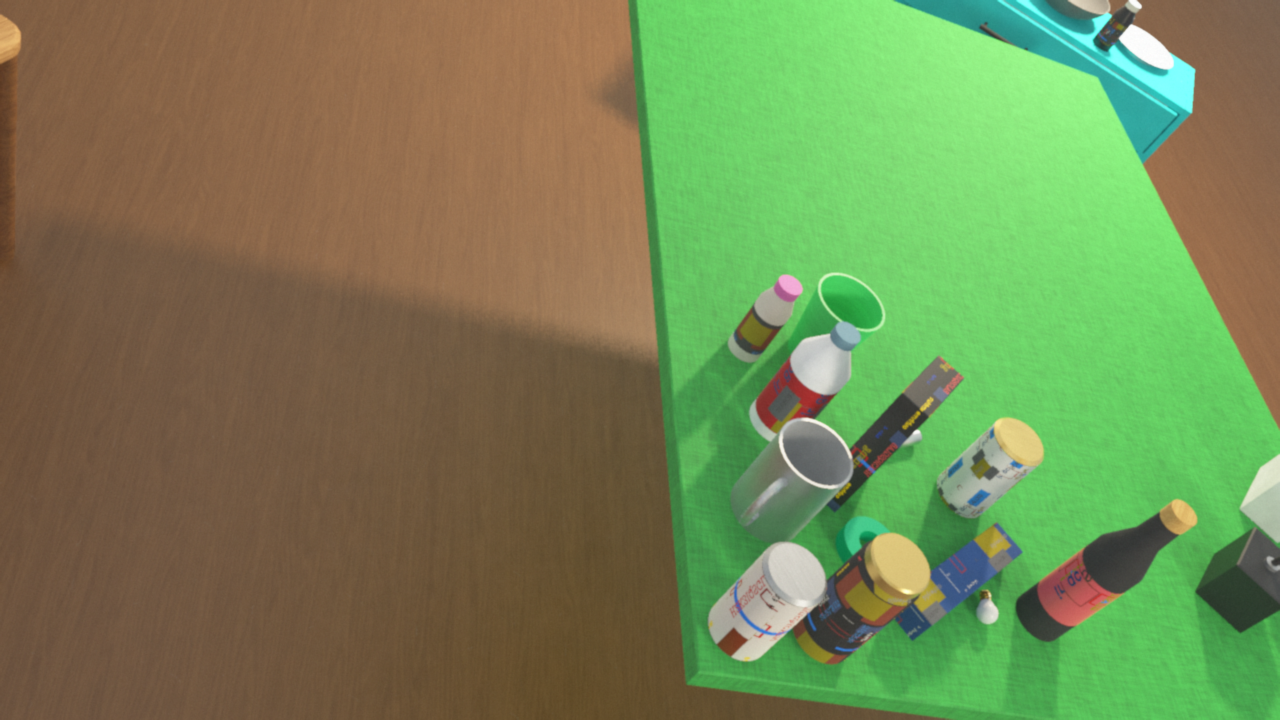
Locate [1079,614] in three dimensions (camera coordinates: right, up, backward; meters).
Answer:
(0.474, -0.274, -1.227)

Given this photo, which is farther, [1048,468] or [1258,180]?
[1258,180]

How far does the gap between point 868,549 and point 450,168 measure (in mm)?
1680

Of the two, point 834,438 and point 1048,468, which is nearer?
point 834,438

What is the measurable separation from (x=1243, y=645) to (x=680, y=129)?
3.245 feet

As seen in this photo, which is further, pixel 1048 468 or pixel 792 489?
pixel 1048 468

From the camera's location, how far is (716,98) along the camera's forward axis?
1704mm

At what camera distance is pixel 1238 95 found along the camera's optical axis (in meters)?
4.722

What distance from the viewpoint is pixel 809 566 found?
104.0 centimetres

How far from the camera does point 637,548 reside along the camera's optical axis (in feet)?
6.743

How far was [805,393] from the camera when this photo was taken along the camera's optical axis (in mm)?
1235

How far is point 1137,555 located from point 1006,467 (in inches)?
6.58

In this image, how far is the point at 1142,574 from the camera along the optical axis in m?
1.177

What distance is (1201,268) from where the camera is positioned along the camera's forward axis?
11.876 feet

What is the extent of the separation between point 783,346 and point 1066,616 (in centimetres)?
44.6

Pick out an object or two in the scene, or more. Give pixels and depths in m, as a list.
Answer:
- cup (844, 305): 1.407 m
- bulb (986, 608): 1.241 m

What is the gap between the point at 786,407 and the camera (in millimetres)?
1258

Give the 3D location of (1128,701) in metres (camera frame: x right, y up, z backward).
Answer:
(0.544, -0.380, -1.268)
